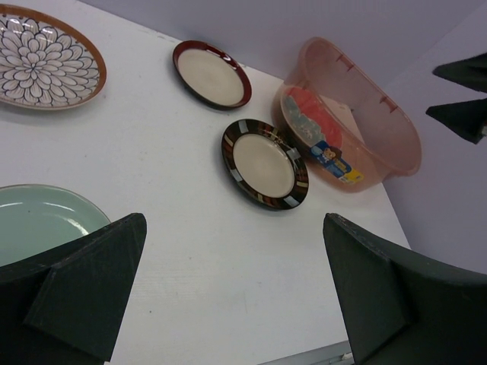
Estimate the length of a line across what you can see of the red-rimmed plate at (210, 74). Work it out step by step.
True size ≈ 19.9 cm
Opposite edges: (176, 46), (246, 104)
Apparent size = sqrt((246 - 176)^2 + (104 - 46)^2) = 91 px
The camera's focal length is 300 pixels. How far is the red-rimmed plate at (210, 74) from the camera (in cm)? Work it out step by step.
Distance from the camera = focal length * true size / apparent size = 300 * 19.9 / 91 = 65.6 cm
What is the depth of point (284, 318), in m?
0.492
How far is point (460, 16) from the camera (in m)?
0.804
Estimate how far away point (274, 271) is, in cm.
52.7
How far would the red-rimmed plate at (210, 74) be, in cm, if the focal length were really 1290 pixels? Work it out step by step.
Distance from the camera = focal length * true size / apparent size = 1290 * 19.9 / 91 = 282.1 cm
